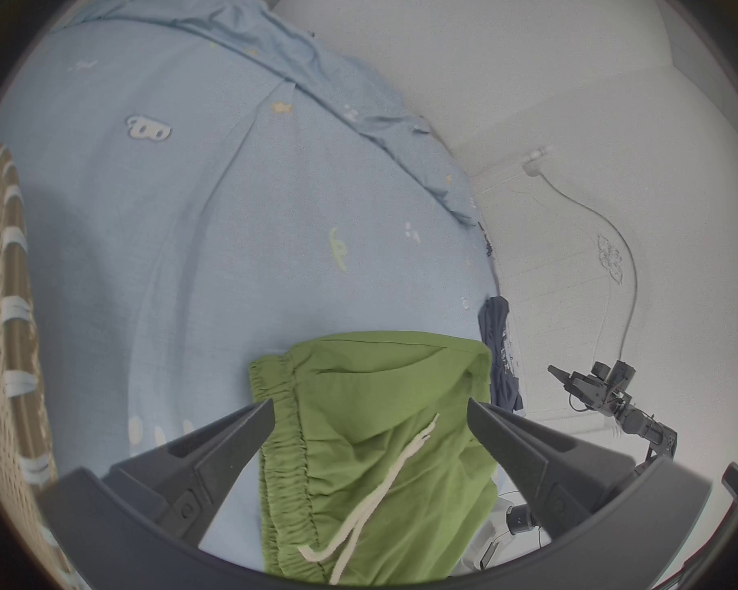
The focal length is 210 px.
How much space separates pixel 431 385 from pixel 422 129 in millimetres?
704

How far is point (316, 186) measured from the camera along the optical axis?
239 mm

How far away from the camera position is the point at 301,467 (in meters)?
0.112

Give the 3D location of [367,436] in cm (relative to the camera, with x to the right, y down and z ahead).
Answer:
(-0.2, 12.0, 15.7)

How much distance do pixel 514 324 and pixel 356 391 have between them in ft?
3.130

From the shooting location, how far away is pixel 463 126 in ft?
3.955

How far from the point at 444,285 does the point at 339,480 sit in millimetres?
386

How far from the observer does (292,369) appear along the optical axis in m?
0.135

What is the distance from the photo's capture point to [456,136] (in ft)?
4.229

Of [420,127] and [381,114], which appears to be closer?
[381,114]

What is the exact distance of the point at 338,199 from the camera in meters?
0.261

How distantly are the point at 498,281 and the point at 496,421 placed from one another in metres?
1.042

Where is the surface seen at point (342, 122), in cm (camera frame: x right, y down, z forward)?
(-5.3, -33.5, 34.2)

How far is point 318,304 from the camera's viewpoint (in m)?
0.193

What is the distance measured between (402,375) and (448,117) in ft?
5.598

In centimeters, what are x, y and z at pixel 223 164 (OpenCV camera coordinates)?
(-13.6, -12.4, 15.6)

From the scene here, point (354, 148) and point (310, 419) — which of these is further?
point (354, 148)

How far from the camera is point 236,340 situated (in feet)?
0.433

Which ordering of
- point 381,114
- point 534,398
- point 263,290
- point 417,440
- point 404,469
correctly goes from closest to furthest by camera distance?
point 263,290
point 404,469
point 417,440
point 381,114
point 534,398

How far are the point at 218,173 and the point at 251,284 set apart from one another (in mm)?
111

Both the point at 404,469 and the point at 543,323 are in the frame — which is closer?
the point at 404,469

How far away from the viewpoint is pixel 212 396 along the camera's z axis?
10.8cm

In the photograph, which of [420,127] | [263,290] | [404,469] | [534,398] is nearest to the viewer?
[263,290]
